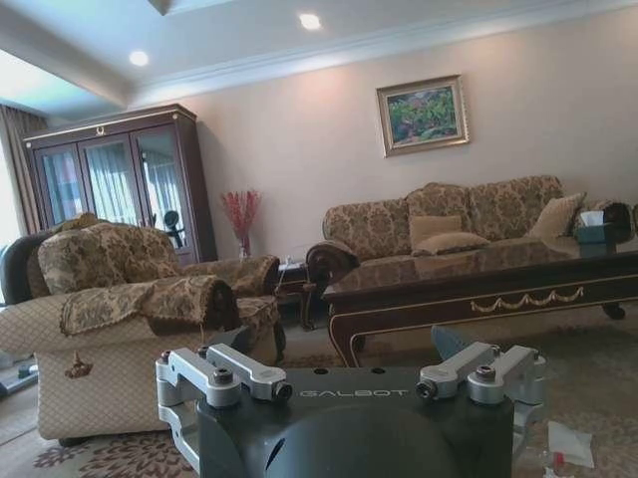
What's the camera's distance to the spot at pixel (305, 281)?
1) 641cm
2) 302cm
2
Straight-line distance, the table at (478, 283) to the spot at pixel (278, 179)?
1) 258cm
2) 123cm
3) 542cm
1
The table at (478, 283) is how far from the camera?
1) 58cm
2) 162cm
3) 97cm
2
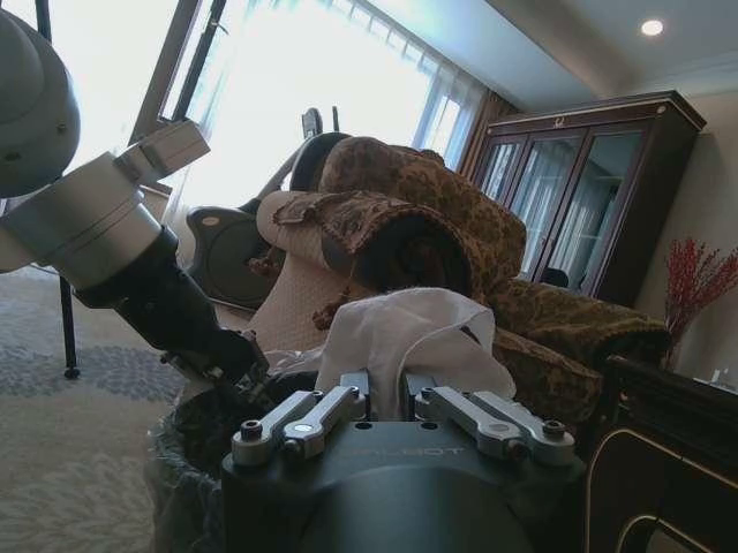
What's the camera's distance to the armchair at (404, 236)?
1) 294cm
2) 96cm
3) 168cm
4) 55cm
2
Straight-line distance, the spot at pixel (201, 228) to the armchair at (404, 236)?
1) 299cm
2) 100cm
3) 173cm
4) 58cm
3
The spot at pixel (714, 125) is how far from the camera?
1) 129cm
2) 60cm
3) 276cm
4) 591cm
3
